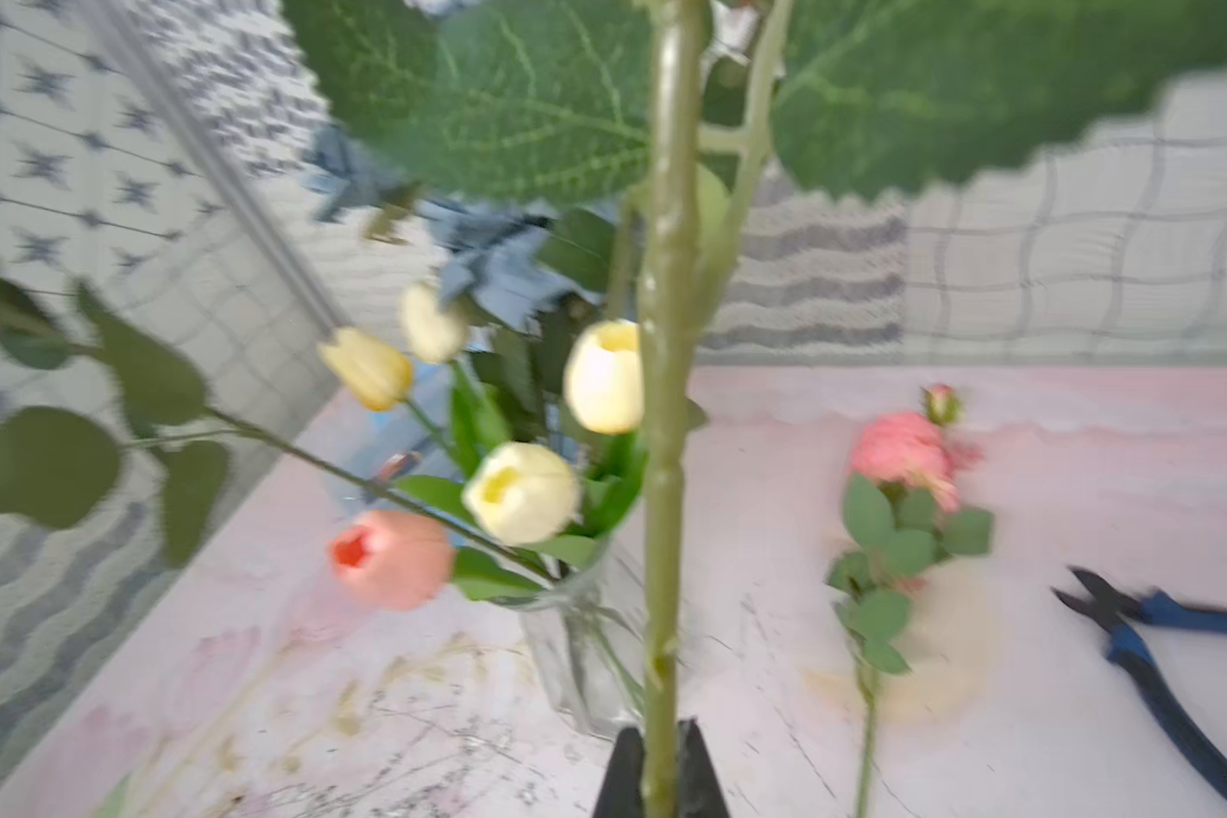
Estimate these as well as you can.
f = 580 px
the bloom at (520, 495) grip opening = 35 mm
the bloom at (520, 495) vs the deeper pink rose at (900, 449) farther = the deeper pink rose
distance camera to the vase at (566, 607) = 328 mm
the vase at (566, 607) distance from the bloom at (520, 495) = 157 mm
